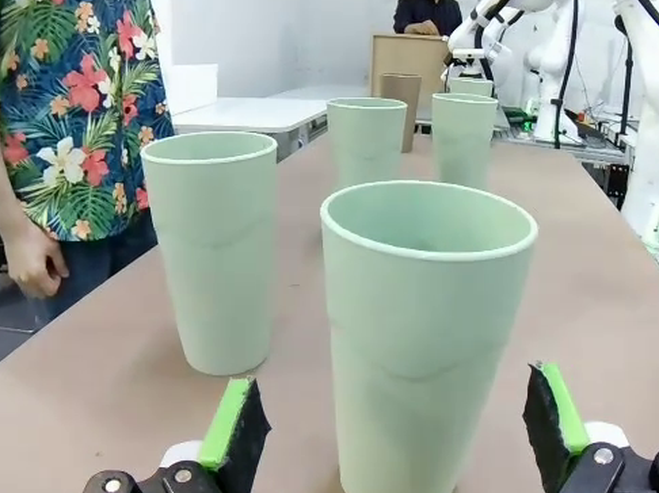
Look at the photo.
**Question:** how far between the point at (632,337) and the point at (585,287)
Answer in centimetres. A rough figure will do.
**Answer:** 10

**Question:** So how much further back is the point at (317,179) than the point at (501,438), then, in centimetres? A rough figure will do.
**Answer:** 52

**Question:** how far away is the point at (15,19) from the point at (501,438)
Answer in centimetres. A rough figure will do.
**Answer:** 78

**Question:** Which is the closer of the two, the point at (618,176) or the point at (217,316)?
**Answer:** point at (217,316)

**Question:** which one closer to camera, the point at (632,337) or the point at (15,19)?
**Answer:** point at (632,337)

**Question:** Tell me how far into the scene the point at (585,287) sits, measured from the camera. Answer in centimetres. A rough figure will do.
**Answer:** 47

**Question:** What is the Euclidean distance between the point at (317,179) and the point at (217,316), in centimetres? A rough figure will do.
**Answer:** 51

